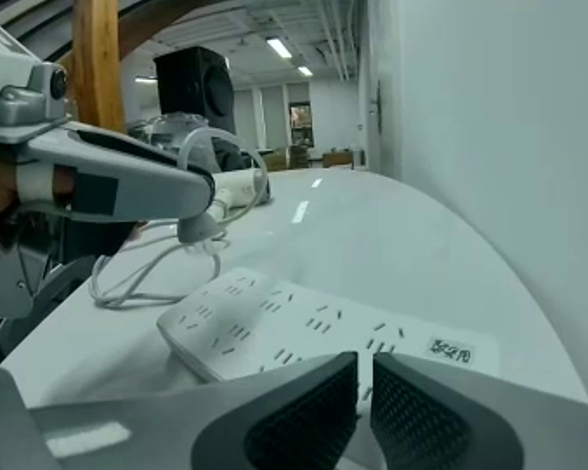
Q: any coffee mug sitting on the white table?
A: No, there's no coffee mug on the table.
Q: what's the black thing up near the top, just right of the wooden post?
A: a black speaker
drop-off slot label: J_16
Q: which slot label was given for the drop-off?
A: J_16
Q: How far would I have to move to get from the power strip located at (x=271, y=313) to the label located at (x=458, y=351) in a straight line, in cm?
A: about 12 cm
Q: Where along the depth axis is the label located at (x=458, y=351), counting from the camera, in cm?
A: about 12 cm
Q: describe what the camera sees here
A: A dark-tipped gripper is in front of a white power strip on a glossy white table, with another robot arm and cable on the left and a black speaker in the background.
Q: Tell me how far it is between pixel (x=212, y=103) and pixel (x=578, y=293). I need it in cm.
A: about 263 cm
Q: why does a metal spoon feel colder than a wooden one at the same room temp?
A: Metal conducts heat away from your hand faster than wood does.
